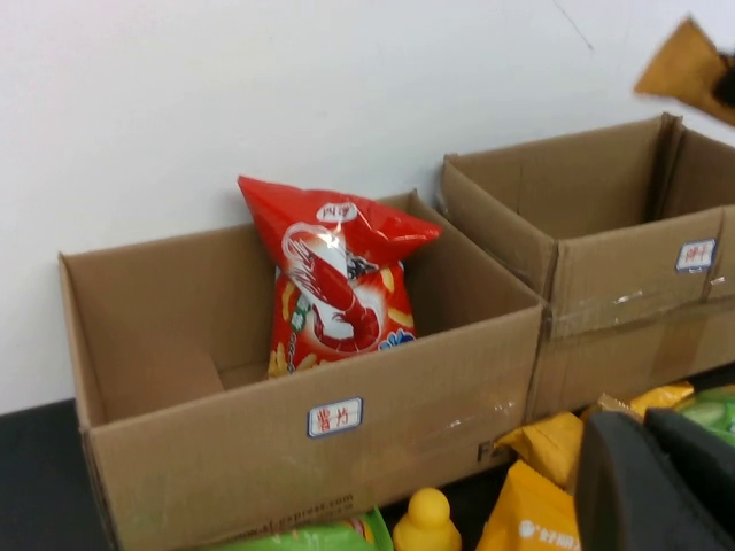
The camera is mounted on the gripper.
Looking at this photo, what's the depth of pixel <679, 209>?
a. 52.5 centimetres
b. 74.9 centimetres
b.
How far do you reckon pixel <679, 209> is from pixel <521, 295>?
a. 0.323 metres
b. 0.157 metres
a.
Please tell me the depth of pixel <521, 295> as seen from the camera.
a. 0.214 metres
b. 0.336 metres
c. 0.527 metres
c.
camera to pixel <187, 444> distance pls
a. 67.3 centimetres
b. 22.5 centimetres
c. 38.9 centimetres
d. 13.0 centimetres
c.
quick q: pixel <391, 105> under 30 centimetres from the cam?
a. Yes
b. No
b.
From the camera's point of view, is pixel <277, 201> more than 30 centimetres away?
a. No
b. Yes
b.
